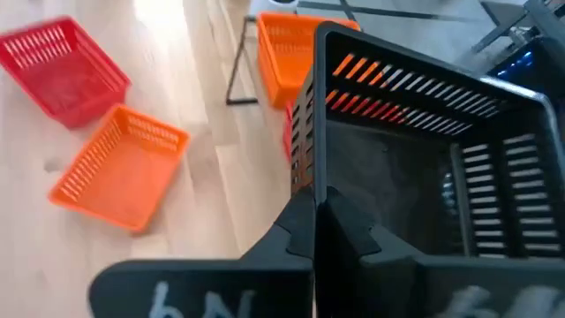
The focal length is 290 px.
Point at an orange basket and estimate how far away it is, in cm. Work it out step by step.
Location: (112, 185)
Edges: (95, 215), (145, 116)
Apparent size = √((145 - 95)² + (215 - 116)²) = 111 px
Physical size ≈ 15.5 cm
Depth = focal length · physical size / apparent size = 290 · 15.5 / 111 = 40.5 cm
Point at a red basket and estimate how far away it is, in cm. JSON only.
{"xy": [54, 60], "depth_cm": 45.8}
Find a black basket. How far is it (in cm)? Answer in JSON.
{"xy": [428, 138], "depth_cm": 22.0}
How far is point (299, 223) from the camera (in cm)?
7.8
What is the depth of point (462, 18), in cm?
244.8
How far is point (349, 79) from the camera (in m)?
0.166
